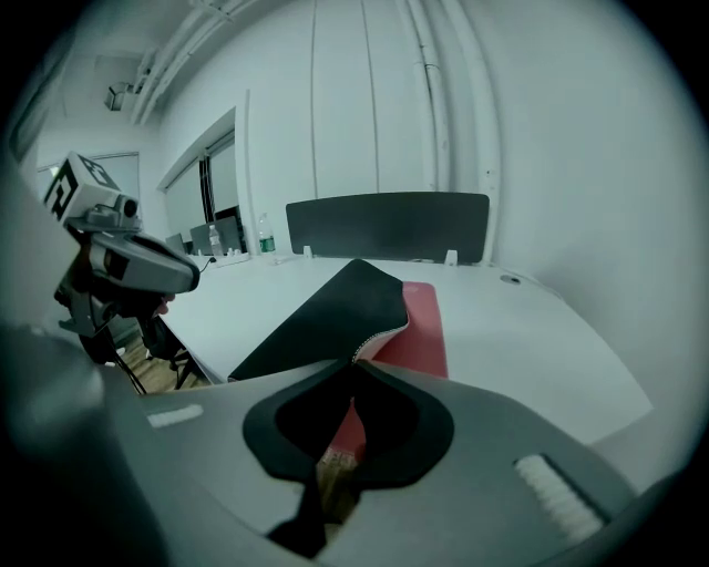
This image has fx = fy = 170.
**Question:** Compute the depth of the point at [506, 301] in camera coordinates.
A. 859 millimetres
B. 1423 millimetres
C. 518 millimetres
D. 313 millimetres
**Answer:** D

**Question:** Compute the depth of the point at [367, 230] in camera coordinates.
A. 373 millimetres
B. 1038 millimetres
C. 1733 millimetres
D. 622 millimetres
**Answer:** D

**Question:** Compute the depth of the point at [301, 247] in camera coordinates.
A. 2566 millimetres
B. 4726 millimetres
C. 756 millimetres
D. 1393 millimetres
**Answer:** C

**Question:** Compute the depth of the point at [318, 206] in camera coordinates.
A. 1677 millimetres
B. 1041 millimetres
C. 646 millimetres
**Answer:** C

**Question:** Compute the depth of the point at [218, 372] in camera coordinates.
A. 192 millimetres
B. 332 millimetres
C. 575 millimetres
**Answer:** A

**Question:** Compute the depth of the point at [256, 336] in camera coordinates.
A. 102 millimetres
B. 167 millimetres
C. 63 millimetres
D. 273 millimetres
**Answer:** D

